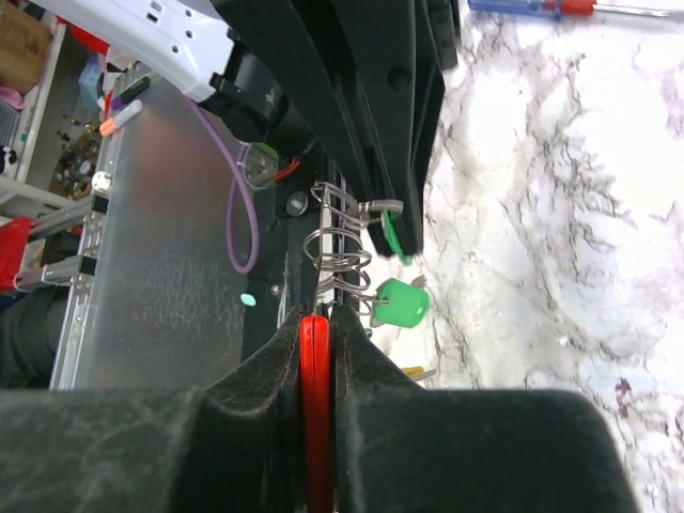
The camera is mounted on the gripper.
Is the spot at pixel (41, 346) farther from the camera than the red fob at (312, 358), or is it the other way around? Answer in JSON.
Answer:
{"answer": "spot at pixel (41, 346)"}
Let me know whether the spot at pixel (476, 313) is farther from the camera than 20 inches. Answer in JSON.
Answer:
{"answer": false}
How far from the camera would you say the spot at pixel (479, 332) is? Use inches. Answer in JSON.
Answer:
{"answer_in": 13.4}
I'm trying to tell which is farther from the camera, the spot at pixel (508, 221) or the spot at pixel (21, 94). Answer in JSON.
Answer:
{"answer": "spot at pixel (21, 94)"}
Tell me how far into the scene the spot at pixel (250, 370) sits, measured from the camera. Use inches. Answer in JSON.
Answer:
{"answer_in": 3.4}
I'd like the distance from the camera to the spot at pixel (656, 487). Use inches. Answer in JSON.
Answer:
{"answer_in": 10.1}
